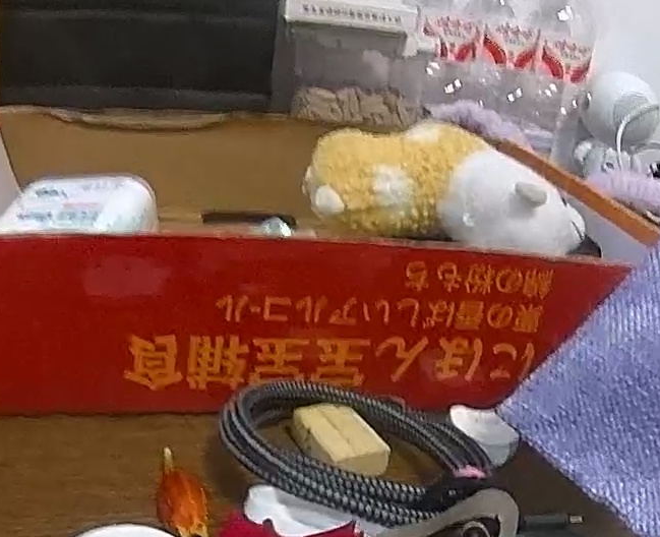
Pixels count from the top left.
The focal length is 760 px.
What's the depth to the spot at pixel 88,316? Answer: 236 millimetres
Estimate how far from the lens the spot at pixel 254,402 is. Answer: 232 millimetres
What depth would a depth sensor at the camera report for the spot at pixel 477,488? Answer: 185 millimetres
